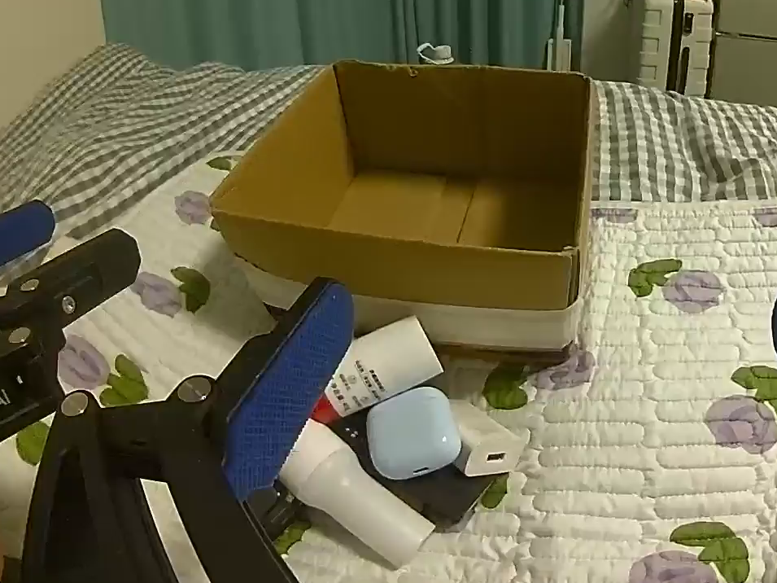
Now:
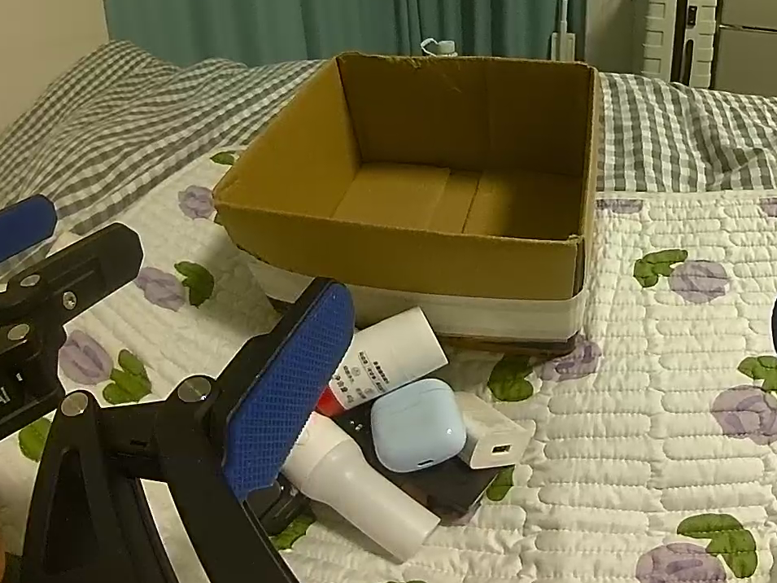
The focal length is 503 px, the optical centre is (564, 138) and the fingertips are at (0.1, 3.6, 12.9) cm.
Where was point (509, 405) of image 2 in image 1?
[504, 414]
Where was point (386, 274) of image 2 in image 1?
[382, 283]
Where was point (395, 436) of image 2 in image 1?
[391, 444]
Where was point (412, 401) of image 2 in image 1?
[408, 409]
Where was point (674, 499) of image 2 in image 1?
[667, 507]
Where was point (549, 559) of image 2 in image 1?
[543, 566]
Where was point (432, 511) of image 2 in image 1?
[427, 518]
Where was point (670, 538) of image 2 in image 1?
[663, 546]
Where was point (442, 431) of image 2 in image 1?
[437, 439]
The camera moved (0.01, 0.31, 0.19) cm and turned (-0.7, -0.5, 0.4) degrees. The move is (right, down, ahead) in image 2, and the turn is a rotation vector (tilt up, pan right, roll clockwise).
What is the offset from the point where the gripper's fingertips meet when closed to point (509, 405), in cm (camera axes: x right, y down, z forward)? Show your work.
Same point in image 1: (504, 414)
Lens distortion: too large to triangulate
Estimated depth ≈ 26.4 cm
Right of the camera ≈ -3.2 cm
Down from the camera ≈ 15.7 cm
From the fingertips = (right, down, depth) - fingertips = (-3.2, 15.7, 26.4) - (0.1, 3.6, 12.9) = (-3.3, 12.1, 13.5) cm
Is that point where the fingertips would close? no
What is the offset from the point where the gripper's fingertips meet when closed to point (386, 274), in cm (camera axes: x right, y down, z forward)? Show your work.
Same point in image 1: (382, 283)
Lens distortion: too large to triangulate
Estimated depth ≈ 24.7 cm
Right of the camera ≈ -9.4 cm
Down from the camera ≈ 7.2 cm
From the fingertips = (right, down, depth) - fingertips = (-9.4, 7.2, 24.7) - (0.1, 3.6, 12.9) = (-9.5, 3.6, 11.8) cm
Is that point where the fingertips would close? no
